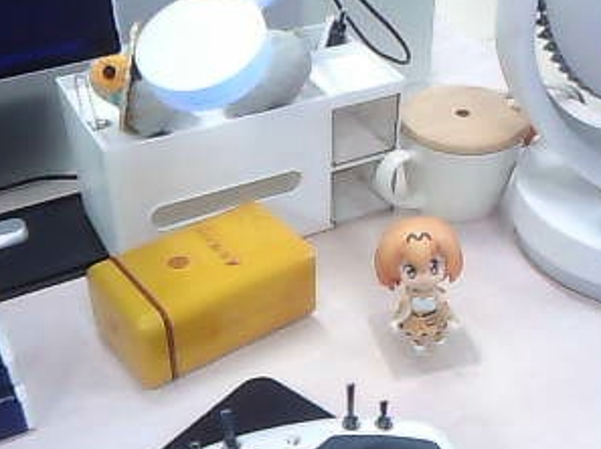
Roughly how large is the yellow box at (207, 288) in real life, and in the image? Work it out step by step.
Physical span ≈ 15.0 cm
Edge pixels: (104, 335), (307, 243)
Span in pixels = sqrt((307 - 104)^2 + (335 - 243)^2) = 223 px
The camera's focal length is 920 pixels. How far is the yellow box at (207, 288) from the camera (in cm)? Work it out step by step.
Distance = focal length * physical span / span in pixels = 920 * 15.0 / 223 = 61.9 cm
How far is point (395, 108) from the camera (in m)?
0.712
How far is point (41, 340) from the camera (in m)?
0.643
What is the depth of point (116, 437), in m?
0.571
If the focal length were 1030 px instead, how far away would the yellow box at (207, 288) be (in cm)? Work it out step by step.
Distance = focal length * physical span / span in pixels = 1030 * 15.0 / 223 = 69.3 cm
